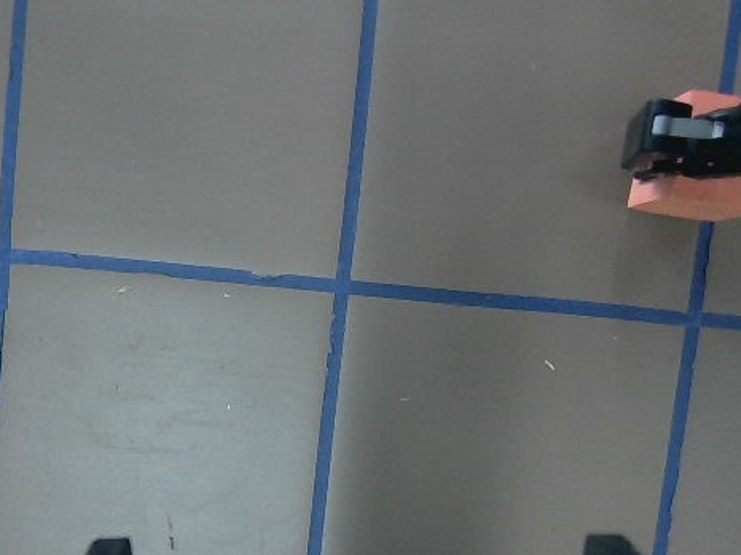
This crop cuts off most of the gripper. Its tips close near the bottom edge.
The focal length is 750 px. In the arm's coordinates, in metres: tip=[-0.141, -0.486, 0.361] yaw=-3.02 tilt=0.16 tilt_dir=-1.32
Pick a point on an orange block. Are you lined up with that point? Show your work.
Orange block: pixel (670, 196)
Where the gripper would land: (342, 399)
Gap right in the picture: about 0.199 m
Gap up in the picture: about 0.127 m
Picture right, in the arm's axes = (cos(yaw), sin(yaw)) = (cos(-3.02), sin(-3.02)) = (-0.993, -0.121)
Picture up, in the arm's axes = (-sin(yaw), cos(yaw)) = (0.121, -0.993)
Move = gap right * picture right + gap up * picture up = 0.199 * (-0.993, -0.121) + 0.127 * (0.121, -0.993) = (-0.182, -0.150) m
Target = tip + move = (-0.141, -0.486) + (-0.182, -0.150) = (-0.323, -0.636) m
Length of the move = sqrt((-0.182)^2 + (-0.150)^2) = 0.236 m
Lined up (within 0.02 m)? 0.236 >= 0.02, so no
